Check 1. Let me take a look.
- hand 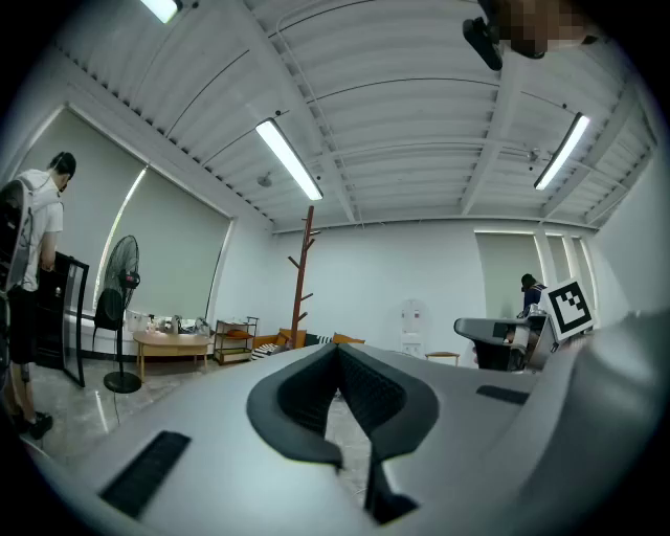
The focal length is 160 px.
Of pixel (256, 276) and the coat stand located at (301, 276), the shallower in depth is the coat stand located at (301, 276).
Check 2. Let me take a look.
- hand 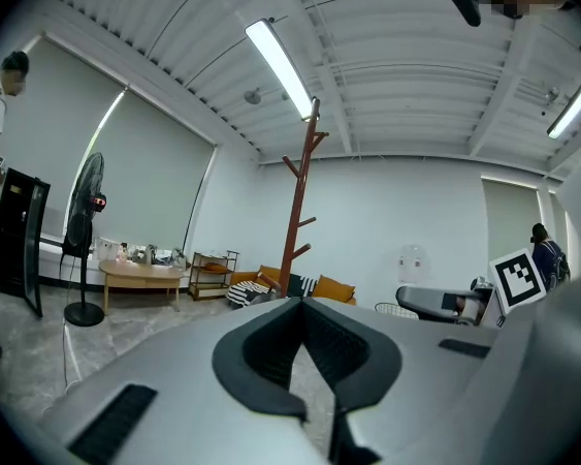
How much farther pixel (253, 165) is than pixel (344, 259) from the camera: 0.91 m.
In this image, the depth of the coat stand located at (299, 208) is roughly 0.52 m.
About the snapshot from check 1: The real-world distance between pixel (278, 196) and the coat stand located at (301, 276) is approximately 2.29 m.
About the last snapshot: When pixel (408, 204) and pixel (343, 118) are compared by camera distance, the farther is pixel (408, 204).
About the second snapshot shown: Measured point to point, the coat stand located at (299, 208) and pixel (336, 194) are 2.04 m apart.
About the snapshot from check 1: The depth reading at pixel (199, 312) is 2.08 m.
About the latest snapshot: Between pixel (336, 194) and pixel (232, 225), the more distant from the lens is pixel (232, 225).
